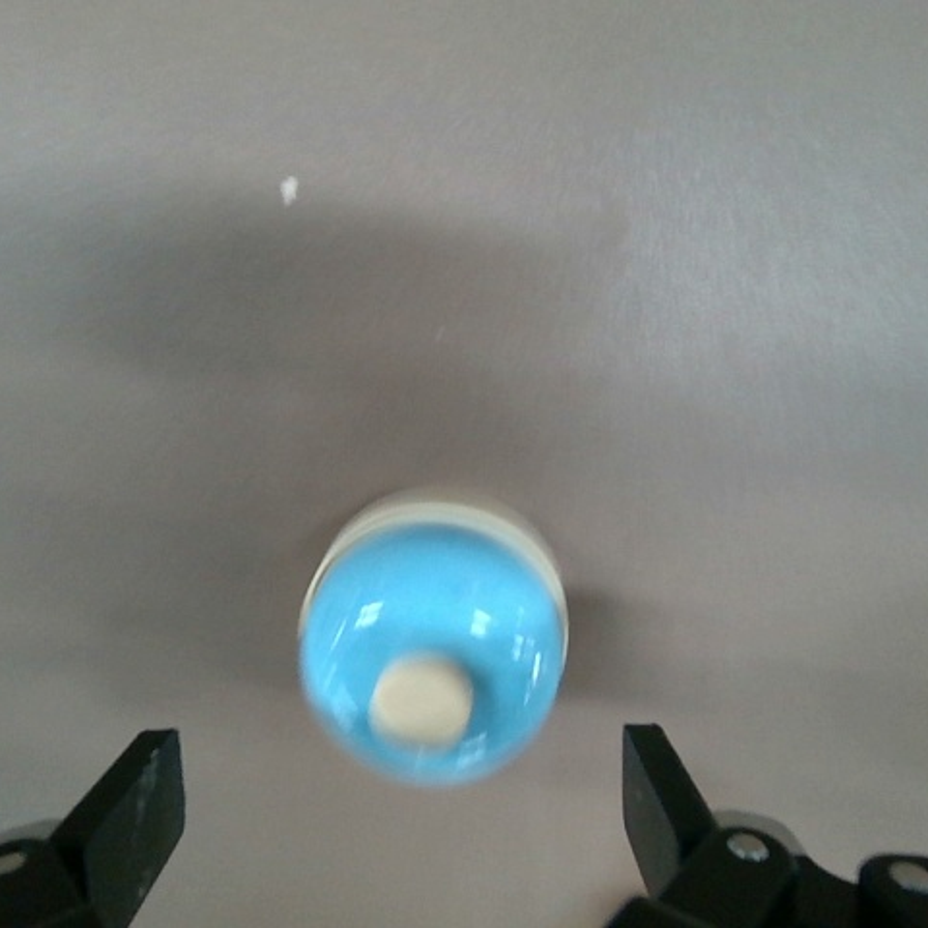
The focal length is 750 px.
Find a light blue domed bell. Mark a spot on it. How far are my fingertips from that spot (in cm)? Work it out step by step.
Where the fingertips would meet: at (402, 739), depth ~ 16.4 cm
Light blue domed bell: at (435, 608), depth ~ 14.8 cm
Forward = object depth - fingertip depth = 14.8 - 16.4 = -1.6 cm
Right of the fingertips ~ 0.8 cm
Down from the fingertips ~ -3.2 cm
Distance = sqrt(forward**2 + right**2 + down**2) = sqrt((-1.6)**2 + 0.8**2 + (-3.2)**2) = 3.7 cm
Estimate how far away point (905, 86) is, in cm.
15.1
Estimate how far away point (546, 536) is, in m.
0.18
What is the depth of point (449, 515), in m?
0.17
